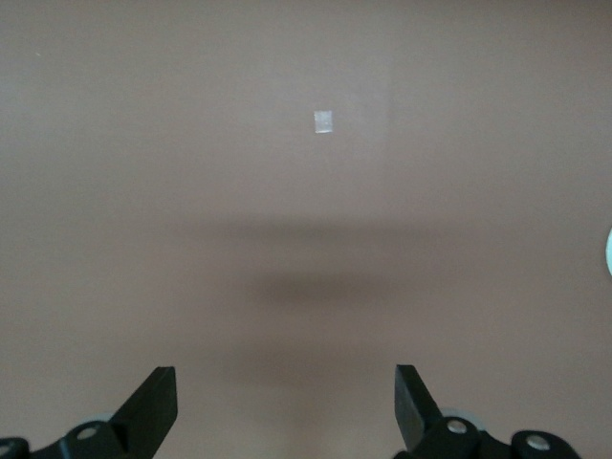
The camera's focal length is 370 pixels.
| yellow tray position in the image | can't see any yellow tray |
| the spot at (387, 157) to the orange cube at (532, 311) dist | not in view |
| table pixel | (285, 382) |
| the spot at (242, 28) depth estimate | 51.3 centimetres |
